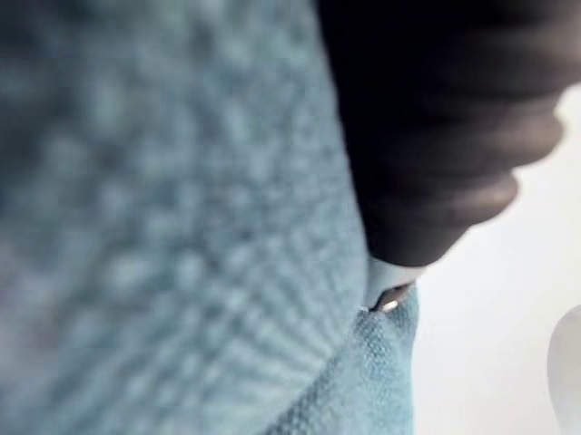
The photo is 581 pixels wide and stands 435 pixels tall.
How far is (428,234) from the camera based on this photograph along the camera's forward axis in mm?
64

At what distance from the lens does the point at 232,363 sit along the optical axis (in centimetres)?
4.5

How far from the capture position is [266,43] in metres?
0.040

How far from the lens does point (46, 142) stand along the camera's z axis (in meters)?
0.032

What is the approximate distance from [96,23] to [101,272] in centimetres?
3.0

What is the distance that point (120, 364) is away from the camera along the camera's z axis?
37 mm

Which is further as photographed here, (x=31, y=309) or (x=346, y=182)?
(x=346, y=182)

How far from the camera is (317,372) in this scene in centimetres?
6.2

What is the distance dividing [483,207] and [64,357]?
0.247 feet

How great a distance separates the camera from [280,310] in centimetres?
5.1

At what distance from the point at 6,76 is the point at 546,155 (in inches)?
3.50

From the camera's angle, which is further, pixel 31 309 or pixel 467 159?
pixel 467 159

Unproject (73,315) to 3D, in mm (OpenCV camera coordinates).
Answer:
(-28, 11, 34)

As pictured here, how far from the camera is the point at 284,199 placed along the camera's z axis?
4.8 centimetres

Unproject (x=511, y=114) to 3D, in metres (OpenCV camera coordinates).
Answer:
(0.037, -0.019, 0.047)

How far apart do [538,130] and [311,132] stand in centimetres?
4.3
